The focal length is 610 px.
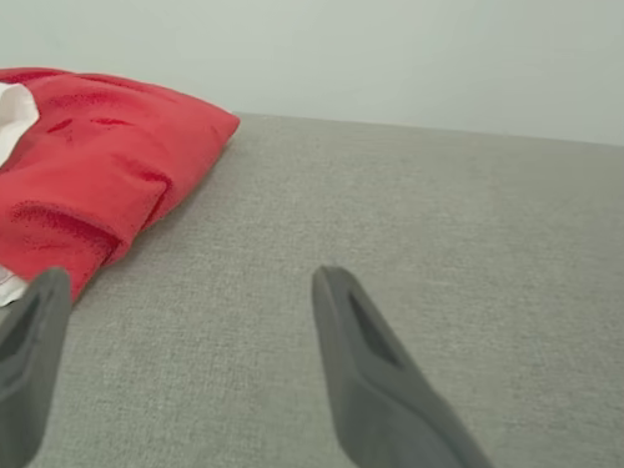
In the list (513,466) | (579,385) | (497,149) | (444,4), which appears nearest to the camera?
(513,466)

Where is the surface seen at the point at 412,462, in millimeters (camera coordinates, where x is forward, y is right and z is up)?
(76, 12, -28)

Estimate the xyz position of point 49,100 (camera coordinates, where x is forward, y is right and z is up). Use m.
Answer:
(0.327, -0.147, 0.076)

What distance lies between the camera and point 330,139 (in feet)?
1.517

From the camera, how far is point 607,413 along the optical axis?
0.836ft

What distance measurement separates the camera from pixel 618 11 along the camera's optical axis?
0.659 metres

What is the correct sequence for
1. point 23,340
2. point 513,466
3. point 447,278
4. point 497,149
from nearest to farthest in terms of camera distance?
point 23,340 < point 513,466 < point 447,278 < point 497,149

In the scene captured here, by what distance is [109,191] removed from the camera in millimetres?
268

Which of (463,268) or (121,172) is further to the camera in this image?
(463,268)

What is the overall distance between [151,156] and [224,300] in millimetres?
80

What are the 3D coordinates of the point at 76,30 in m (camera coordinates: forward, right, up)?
(0.664, -0.263, 0.232)

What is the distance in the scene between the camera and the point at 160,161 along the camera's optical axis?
0.297 meters

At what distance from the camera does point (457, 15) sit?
0.660 m

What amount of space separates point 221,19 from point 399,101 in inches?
8.35

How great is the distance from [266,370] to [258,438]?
33 millimetres

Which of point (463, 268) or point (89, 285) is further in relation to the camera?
point (463, 268)

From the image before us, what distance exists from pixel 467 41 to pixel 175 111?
1.394 ft

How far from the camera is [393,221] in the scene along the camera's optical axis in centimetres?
35.3

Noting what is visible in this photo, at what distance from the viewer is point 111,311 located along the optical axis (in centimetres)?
26.6

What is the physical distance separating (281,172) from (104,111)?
12.6 centimetres

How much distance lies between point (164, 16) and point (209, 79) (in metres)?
0.082

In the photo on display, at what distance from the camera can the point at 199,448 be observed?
217 mm
